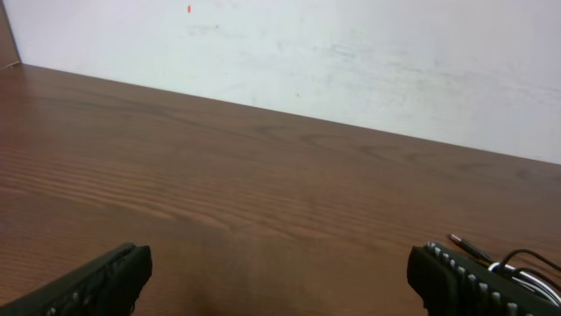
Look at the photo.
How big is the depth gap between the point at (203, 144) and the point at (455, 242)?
9.2cm
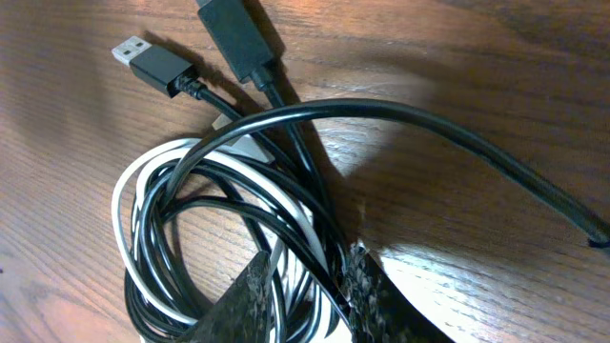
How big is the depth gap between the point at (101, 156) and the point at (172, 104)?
2.9cm
